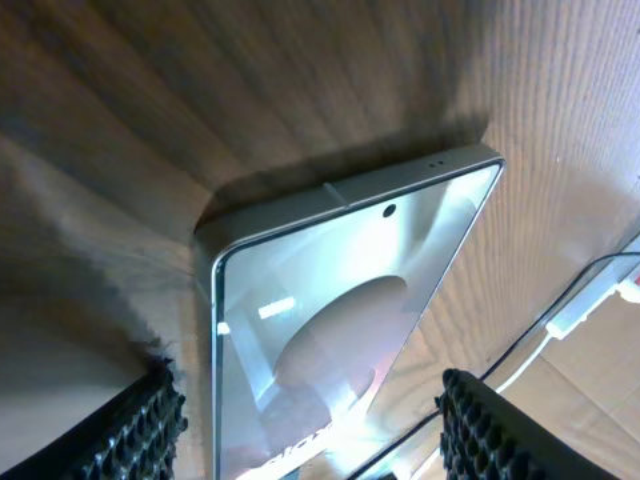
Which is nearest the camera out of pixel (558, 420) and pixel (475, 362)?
pixel (475, 362)
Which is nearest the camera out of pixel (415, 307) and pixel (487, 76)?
pixel (487, 76)
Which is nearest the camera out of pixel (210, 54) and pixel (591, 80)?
pixel (210, 54)
